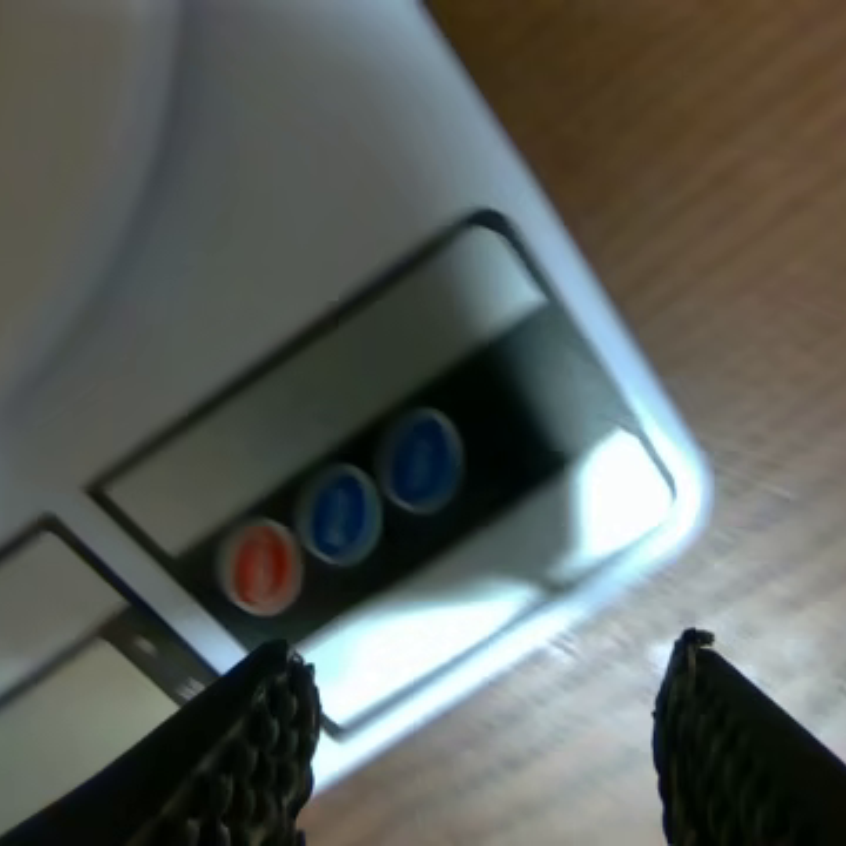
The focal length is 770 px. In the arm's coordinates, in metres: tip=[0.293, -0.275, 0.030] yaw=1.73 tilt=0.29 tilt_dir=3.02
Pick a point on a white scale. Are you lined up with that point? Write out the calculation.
White scale: pixel (250, 407)
Going straight down, the gripper lands at: (477, 622)
Error right in the image: about -0.030 m
Error up in the image: about 0.033 m
Image right, in the arm's axes = (cos(yaw), sin(yaw)) = (cos(1.73), sin(1.73)) = (-0.159, 0.987)
Image up, in the arm's axes = (-sin(yaw), cos(yaw)) = (-0.987, -0.159)
Move = error right * image right + error up * image up = -0.030 * (-0.159, 0.987) + 0.033 * (-0.987, -0.159) = (-0.028, -0.035) m
Goal = tip + move = (0.293, -0.275) + (-0.028, -0.035) = (0.265, -0.310) m
Distance to move = sqrt((-0.028)^2 + (-0.035)^2) = 0.045 m
Lined up (within 0.02 m)? 0.045 >= 0.02, so no
